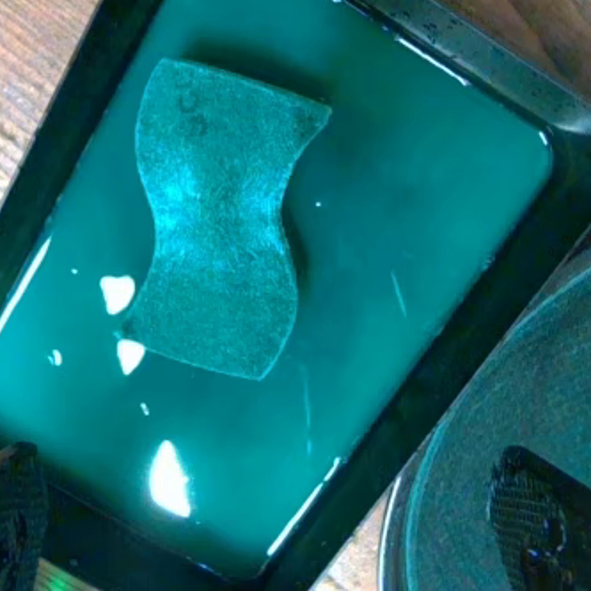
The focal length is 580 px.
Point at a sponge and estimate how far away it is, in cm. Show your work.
Position in the image: (220, 219)
Opposite edges: (191, 364), (240, 77)
Apparent size = √((240 - 191)² + (364 - 77)²) = 291 px
Physical size ≈ 11.3 cm
Depth = focal length · physical size / apparent size = 580 · 11.3 / 291 = 22.5 cm
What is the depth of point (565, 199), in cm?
22.7
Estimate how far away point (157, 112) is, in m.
0.210
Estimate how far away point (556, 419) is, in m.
0.265
